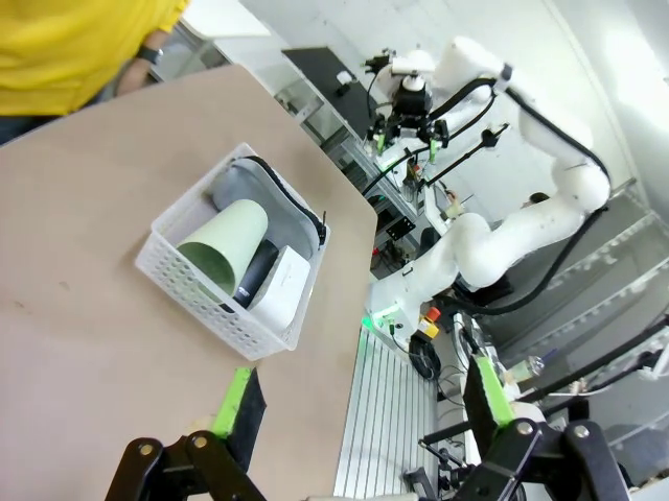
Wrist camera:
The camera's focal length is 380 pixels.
Depth reading at the spot at 353,147?
(A) 1.69 m
(B) 3.46 m
(C) 0.82 m
(A)
Estimate the distance between the camera and the spot at 456,230.
(A) 0.49 m
(B) 0.14 m
(C) 0.91 m
(D) 0.27 m
(C)
What's the depth to the spot at 177,209?
(A) 0.89 m
(B) 1.95 m
(C) 0.41 m
(D) 0.19 m
(C)
